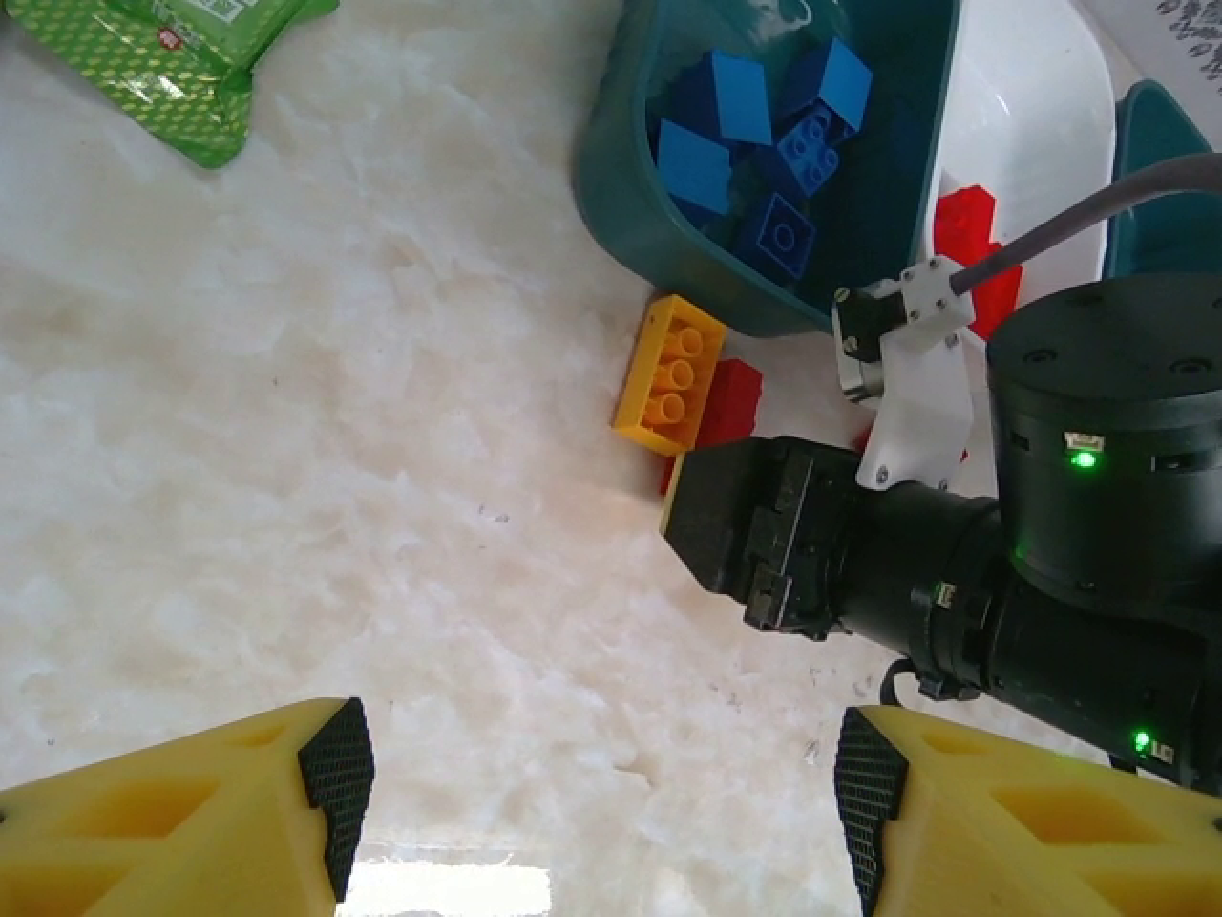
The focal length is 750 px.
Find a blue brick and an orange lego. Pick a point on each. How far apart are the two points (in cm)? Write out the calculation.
Blue brick: at (718, 100), depth ≈ 33.3 cm
Orange lego: at (680, 342), depth ≈ 32.9 cm
Offset in the image plane ≈ 11.1 cm
Depth offset = 33.3 - 32.9 = 0.4 cm
Total distance = sqrt(offset in the image plane^2 + depth offset^2) = sqrt(11.1^2 + 0.4^2) = 11.1 cm
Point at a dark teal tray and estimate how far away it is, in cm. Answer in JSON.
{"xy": [867, 214], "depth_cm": 37.6}
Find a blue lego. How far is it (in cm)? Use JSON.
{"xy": [774, 243], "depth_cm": 36.2}
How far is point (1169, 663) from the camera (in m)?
0.175
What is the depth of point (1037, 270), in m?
0.468
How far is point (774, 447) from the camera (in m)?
0.270
